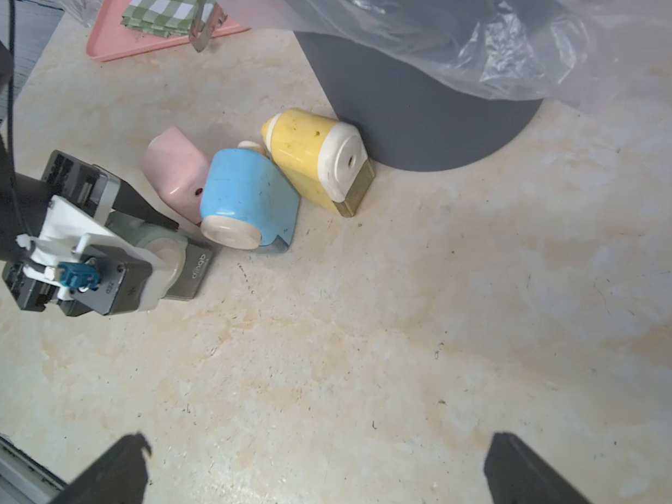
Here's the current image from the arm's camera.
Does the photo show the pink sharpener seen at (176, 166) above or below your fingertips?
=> above
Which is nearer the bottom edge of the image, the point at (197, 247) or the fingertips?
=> the fingertips
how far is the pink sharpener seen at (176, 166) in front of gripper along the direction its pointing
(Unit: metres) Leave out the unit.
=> 0.240
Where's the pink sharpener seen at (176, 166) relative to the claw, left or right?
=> left
